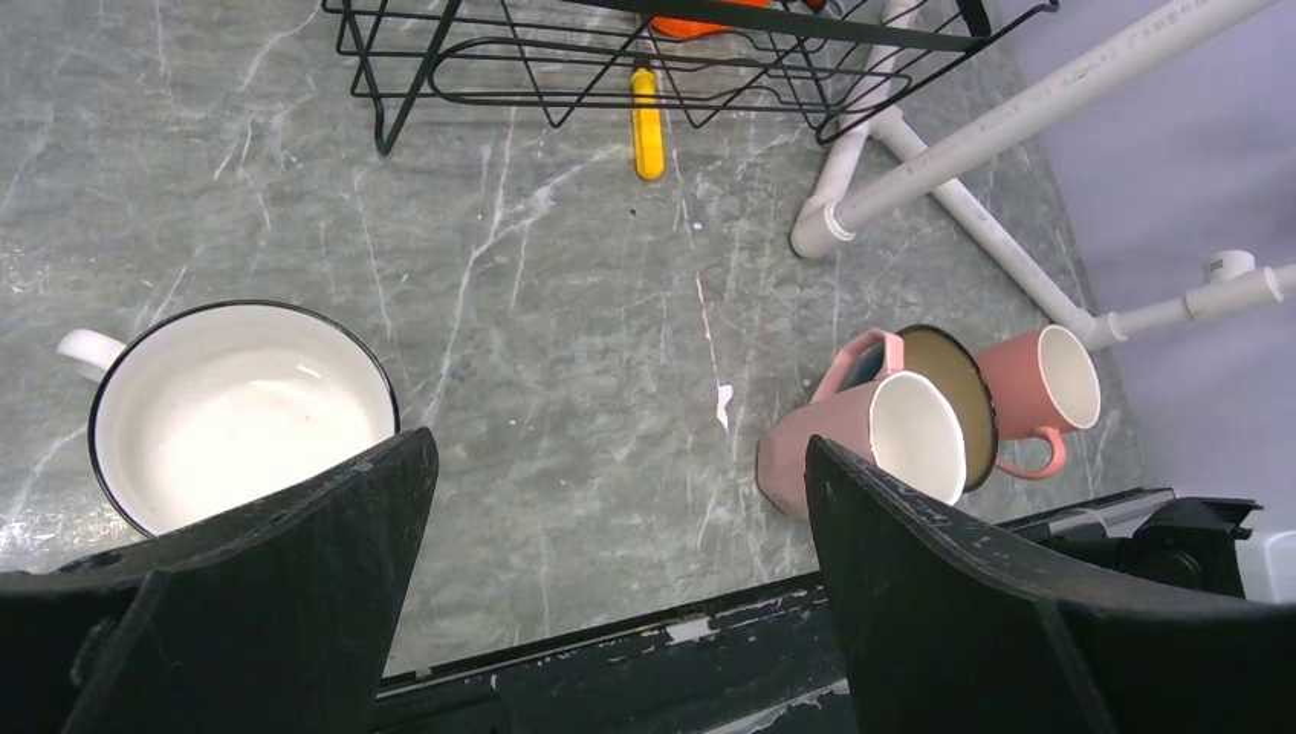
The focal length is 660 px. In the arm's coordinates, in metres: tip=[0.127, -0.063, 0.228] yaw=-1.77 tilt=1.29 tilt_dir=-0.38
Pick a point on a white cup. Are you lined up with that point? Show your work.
White cup: pixel (245, 398)
Spot straight below the gripper: (399, 535)
Gap right in the image ≈ -0.077 m
Gap up in the image ≈ 0.054 m
Image right, in the arm's axes = (cos(yaw), sin(yaw)) = (cos(-1.77), sin(-1.77)) = (-0.198, -0.980)
Image up, in the arm's axes = (-sin(yaw), cos(yaw)) = (0.980, -0.198)
Move = gap right × image right + gap up × image up = -0.077 × (-0.198, -0.980) + 0.054 × (0.980, -0.198) = (0.068, 0.065) m
Target = tip + move = (0.127, -0.063) + (0.068, 0.065) = (0.195, 0.002) m
Length of the move = √(0.068² + 0.065²) = 0.094 m
Lined up (within 0.02 m)? 0.094 ≥ 0.02, so no
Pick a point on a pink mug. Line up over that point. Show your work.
Pink mug: pixel (1036, 367)
Spot straight below the gripper: (399, 535)
Gap right in the image ≈ 0.410 m
Gap up in the image ≈ 0.136 m
Image right, in the arm's axes = (cos(yaw), sin(yaw)) = (cos(-1.77), sin(-1.77)) = (-0.198, -0.980)
Image up, in the arm's axes = (-sin(yaw), cos(yaw)) = (0.980, -0.198)
Move = gap right × image right + gap up × image up = 0.410 × (-0.198, -0.980) + 0.136 × (0.980, -0.198) = (0.052, -0.429) m
Target = tip + move = (0.127, -0.063) + (0.052, -0.429) = (0.179, -0.492) m
Length of the move = √(0.052² + (-0.429)²) = 0.432 m
Lined up already (within 0.02 m)? 0.432 ≥ 0.02, so no
